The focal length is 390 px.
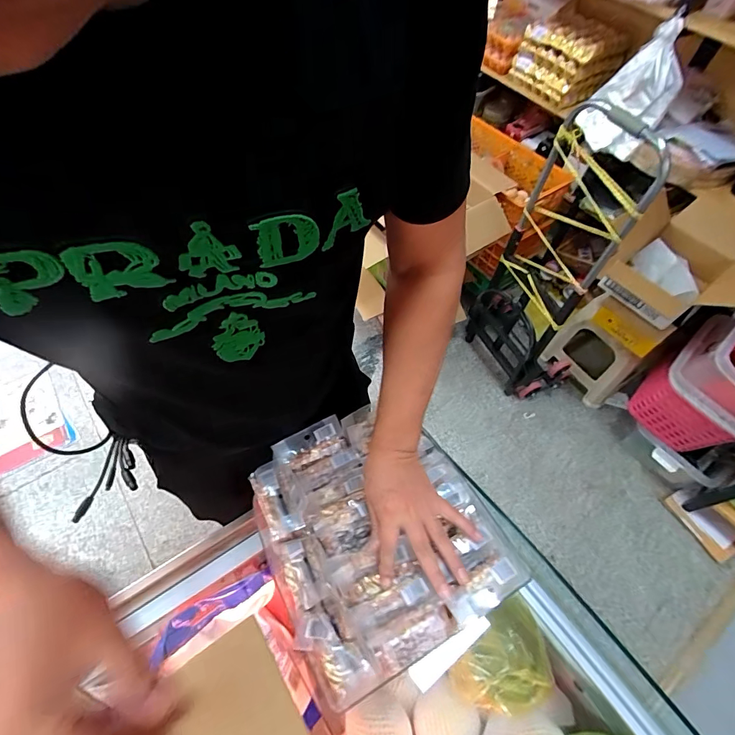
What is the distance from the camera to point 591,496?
1.433 meters

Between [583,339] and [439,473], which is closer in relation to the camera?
[439,473]

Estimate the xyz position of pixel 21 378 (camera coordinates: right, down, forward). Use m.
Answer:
(-1.369, 0.043, 1.527)

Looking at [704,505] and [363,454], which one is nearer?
[363,454]

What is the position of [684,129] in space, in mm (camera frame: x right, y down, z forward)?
(1066, -804, 1341)

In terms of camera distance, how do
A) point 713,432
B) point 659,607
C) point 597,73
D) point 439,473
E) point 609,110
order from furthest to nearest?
point 597,73
point 659,607
point 713,432
point 609,110
point 439,473

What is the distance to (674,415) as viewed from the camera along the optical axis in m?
1.250

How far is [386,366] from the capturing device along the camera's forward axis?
18.73 inches

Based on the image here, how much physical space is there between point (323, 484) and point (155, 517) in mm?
1041

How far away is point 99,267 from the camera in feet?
0.705

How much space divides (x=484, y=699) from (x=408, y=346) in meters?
0.516

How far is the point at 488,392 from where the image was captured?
1609mm

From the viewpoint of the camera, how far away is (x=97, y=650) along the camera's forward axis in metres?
0.224

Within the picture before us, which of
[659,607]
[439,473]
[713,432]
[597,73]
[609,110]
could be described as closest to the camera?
[439,473]

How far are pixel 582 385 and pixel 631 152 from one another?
2.805 ft

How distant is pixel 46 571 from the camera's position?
242mm

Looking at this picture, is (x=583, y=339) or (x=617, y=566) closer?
(x=617, y=566)

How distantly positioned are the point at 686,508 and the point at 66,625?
190.0 cm

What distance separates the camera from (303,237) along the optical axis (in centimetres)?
24.9

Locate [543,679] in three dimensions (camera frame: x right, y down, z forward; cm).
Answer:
(25.3, 45.1, 57.1)

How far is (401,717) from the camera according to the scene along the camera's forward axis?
57.9cm

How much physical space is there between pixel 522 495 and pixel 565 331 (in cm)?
67.0

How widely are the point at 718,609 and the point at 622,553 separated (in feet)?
0.933
